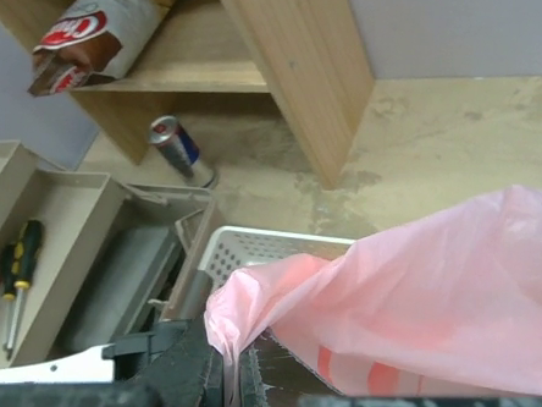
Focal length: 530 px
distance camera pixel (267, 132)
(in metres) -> Looks like 0.876 m.
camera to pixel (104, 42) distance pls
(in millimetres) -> About 642 mm.
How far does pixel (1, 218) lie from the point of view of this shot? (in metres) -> Depth: 0.700 m.
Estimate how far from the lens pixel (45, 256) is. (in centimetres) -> Pixel (45, 256) sits about 72.1 cm away.
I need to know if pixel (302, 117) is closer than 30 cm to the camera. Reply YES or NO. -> NO
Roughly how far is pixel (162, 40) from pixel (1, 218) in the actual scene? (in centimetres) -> approx 33.0 cm
